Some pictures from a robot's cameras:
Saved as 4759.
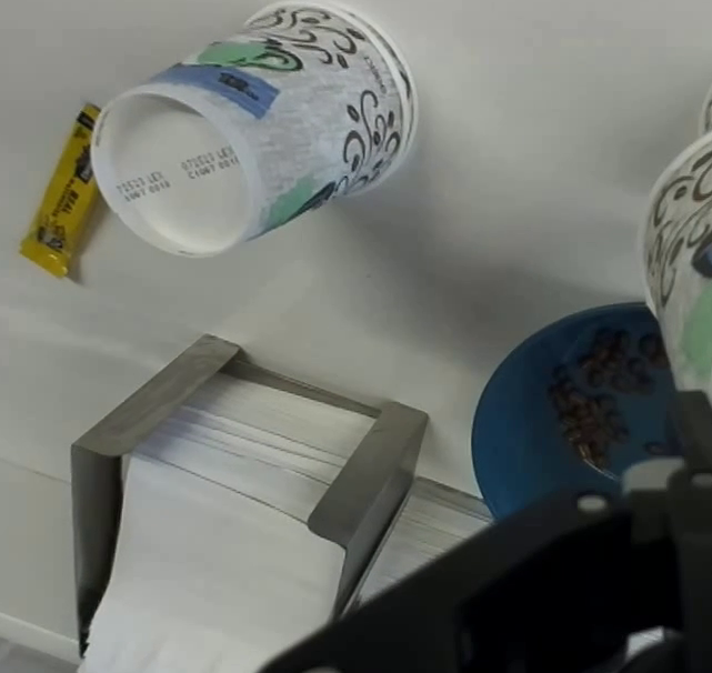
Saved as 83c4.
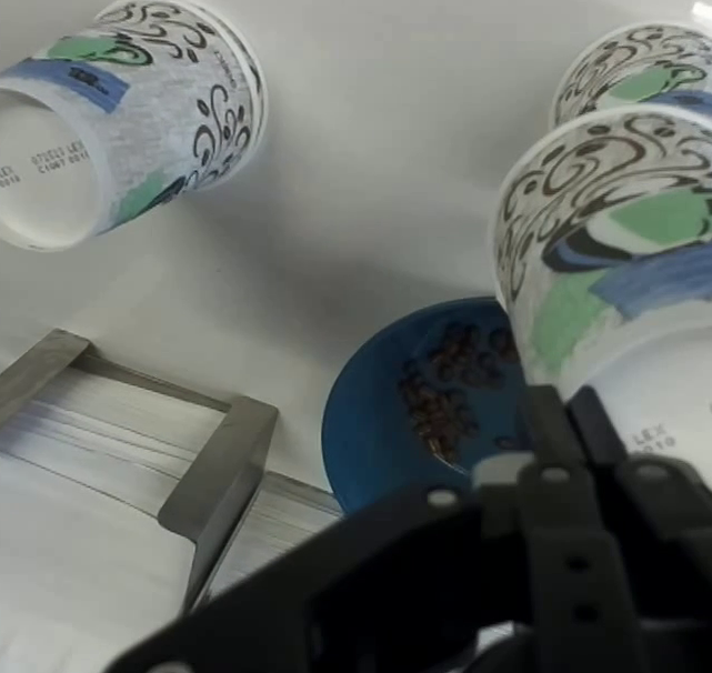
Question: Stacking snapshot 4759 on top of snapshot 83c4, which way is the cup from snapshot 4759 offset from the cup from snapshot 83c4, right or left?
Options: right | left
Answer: right

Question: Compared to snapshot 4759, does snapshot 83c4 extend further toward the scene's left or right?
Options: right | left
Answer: right

